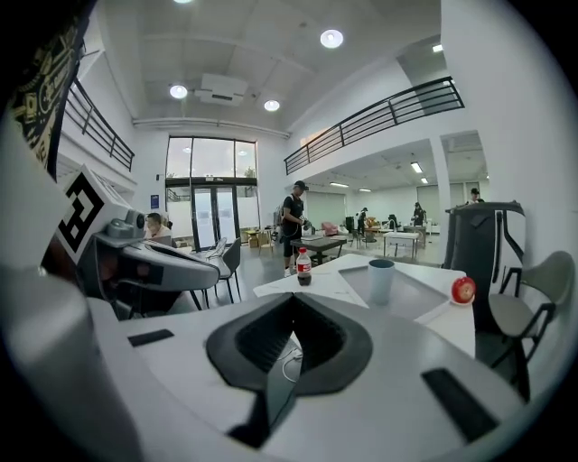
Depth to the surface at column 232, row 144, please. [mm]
It's 4883 millimetres away.
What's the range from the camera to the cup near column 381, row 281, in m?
0.336 metres, roughly.
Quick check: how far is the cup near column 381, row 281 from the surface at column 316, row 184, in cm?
Roughly 605.3 centimetres in a straight line.
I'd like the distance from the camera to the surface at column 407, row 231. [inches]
143.8 inches, roughly.
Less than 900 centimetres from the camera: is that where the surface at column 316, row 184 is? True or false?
true
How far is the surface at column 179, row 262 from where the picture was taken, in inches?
Around 4.4 inches.
